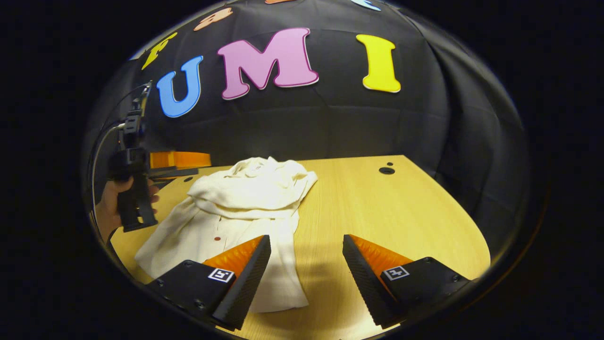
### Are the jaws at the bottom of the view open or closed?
The gripper is open.

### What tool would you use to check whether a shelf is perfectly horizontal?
A spirit level

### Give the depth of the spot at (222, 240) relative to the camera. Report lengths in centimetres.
Relative to the camera, the spot at (222, 240) sits at a depth of 24.0 cm.

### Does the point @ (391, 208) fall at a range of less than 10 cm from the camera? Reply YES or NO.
NO

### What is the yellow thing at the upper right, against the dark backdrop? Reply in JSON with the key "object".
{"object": "letter I"}

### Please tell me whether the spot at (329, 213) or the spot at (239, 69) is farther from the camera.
Of the spot at (329, 213) and the spot at (239, 69), the more distant from the viewpoint is the spot at (239, 69).

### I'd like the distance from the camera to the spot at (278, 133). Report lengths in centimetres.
By my estimate, the spot at (278, 133) is 54.2 cm from the camera.

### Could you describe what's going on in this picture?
A fisheye view from a gripper shows a cream-coloured garment lying on a light wooden table, with a hand holding another device at the left and colourful letters on a dark cloth backdrop.

